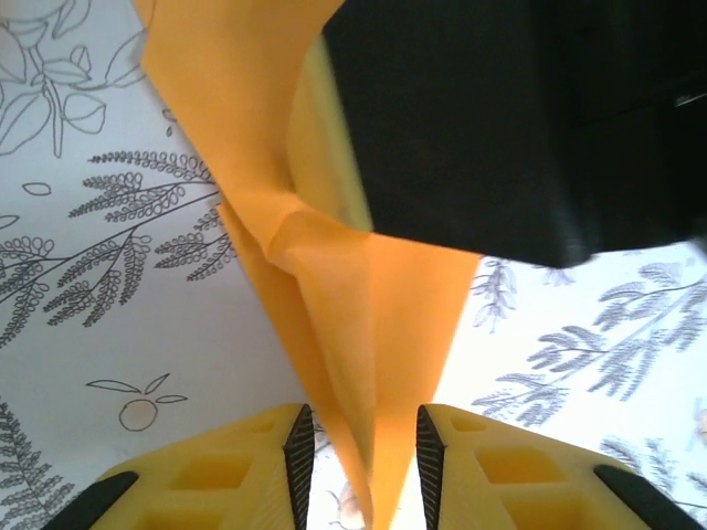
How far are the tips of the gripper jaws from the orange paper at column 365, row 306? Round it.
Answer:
The orange paper is 3 centimetres away.
